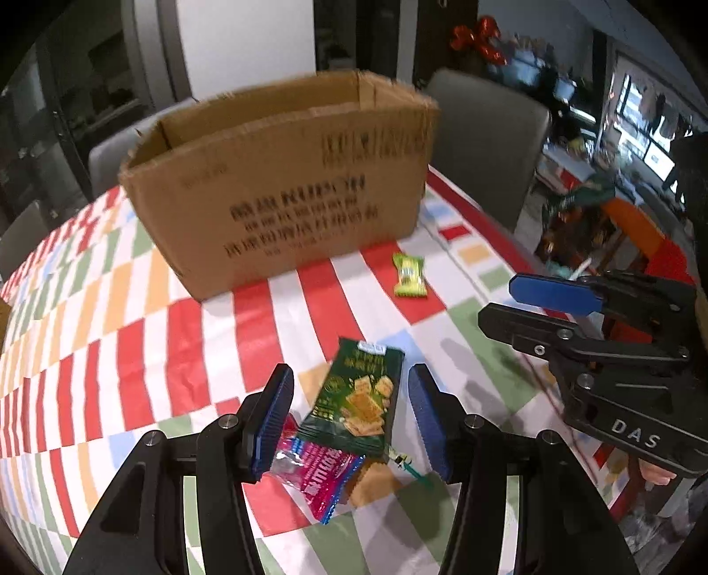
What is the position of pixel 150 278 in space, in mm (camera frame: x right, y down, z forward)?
(-235, -26, 257)

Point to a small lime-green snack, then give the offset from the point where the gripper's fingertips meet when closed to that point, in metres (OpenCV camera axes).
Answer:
[409, 277], offset (0.053, -0.056, 0.108)

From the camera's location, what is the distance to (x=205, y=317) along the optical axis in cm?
22.9

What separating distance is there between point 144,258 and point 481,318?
370 millimetres

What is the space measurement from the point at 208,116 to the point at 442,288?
299mm

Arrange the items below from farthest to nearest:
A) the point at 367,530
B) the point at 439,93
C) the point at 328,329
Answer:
the point at 439,93, the point at 328,329, the point at 367,530

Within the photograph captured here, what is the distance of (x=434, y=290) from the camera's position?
245 mm

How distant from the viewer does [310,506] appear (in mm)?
125

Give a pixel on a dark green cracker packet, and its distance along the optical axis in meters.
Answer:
[359, 398], 0.163 meters

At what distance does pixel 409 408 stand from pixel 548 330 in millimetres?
124

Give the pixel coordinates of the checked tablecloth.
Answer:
(111, 354)

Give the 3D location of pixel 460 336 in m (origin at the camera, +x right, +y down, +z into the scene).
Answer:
(0.094, 0.030, 0.219)

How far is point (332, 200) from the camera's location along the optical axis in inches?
7.87

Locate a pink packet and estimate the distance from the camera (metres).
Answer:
(319, 478), 0.134 metres

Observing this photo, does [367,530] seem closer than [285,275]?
Yes

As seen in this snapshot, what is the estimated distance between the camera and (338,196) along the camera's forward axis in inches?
7.81

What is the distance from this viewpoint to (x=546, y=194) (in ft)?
5.01

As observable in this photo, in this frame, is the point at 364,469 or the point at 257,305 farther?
the point at 257,305

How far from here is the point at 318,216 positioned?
8.24 inches

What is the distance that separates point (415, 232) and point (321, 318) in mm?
144

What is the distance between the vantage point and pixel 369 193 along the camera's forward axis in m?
0.21

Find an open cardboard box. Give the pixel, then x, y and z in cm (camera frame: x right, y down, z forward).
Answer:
(283, 186), at (-4.6, -7.9, 17.2)
